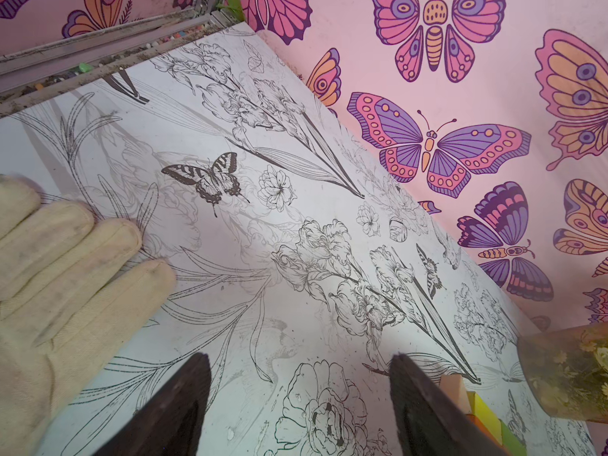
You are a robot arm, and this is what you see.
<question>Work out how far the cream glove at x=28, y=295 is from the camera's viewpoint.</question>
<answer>About 15.5 cm.</answer>
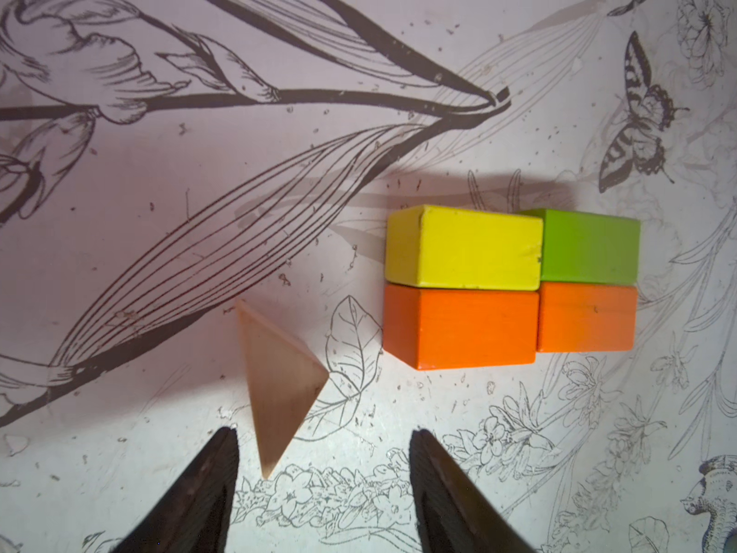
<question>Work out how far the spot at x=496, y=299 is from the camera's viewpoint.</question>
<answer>About 13.7 cm.</answer>
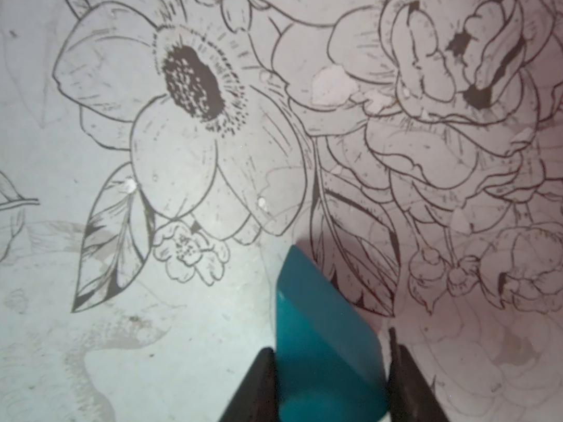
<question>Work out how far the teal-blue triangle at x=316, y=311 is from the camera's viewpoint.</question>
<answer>About 9.7 cm.</answer>
